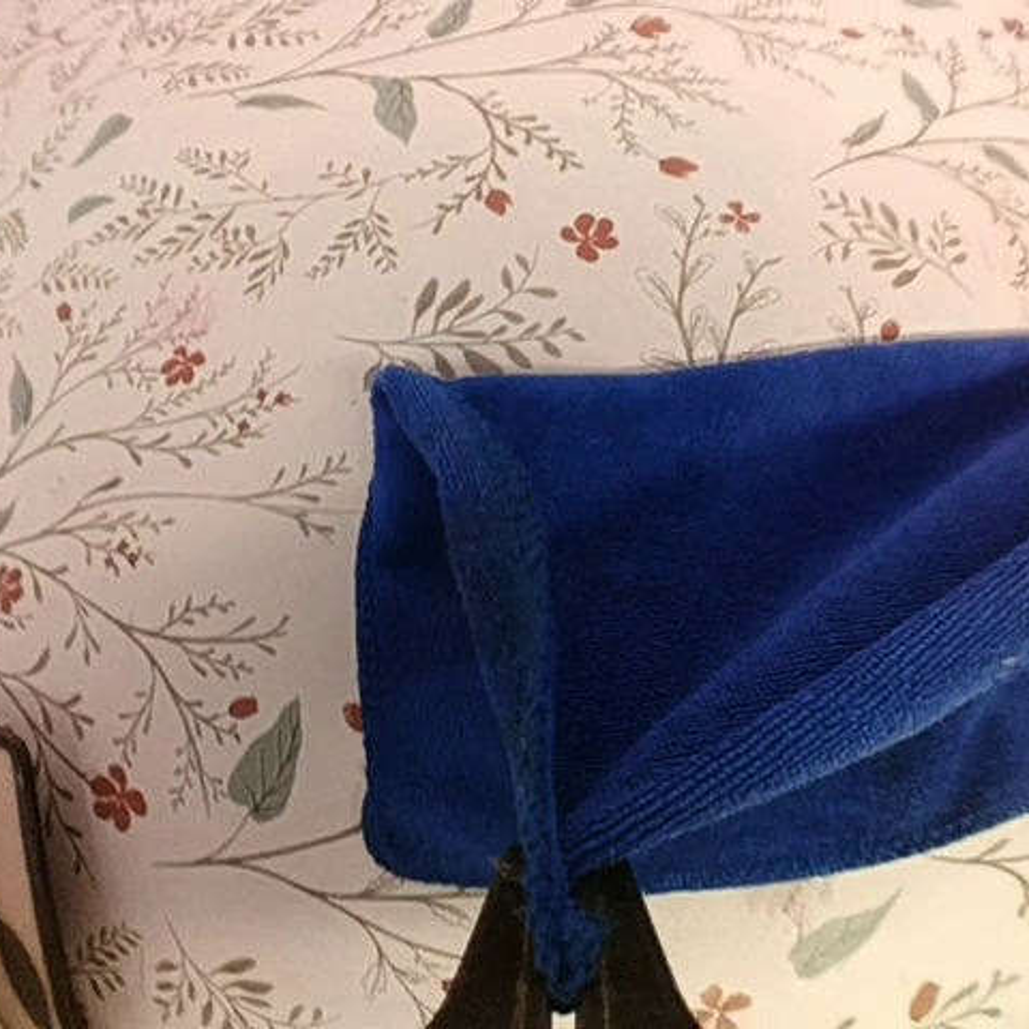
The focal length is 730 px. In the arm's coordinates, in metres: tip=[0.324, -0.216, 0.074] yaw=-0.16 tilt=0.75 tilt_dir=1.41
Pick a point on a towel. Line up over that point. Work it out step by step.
Towel: pixel (669, 665)
Spot straight below the gripper: (566, 817)
Gap right in the image ≈ 0.025 m
Gap up in the image ≈ 0.035 m
Image right, in the arm's axes = (cos(yaw), sin(yaw)) = (cos(-0.16), sin(-0.16)) = (0.987, -0.159)
Image up, in the arm's axes = (-sin(yaw), cos(yaw)) = (0.159, 0.987)
Move = gap right × image right + gap up × image up = 0.025 × (0.987, -0.159) + 0.035 × (0.159, 0.987) = (0.030, 0.031) m
New position = tip + move = (0.324, -0.216) + (0.030, 0.031) = (0.354, -0.185) m
Length of the move = √(0.030² + 0.031²) = 0.043 m
Lined up already (within 0.02 m)? 0.043 ≥ 0.02, so no
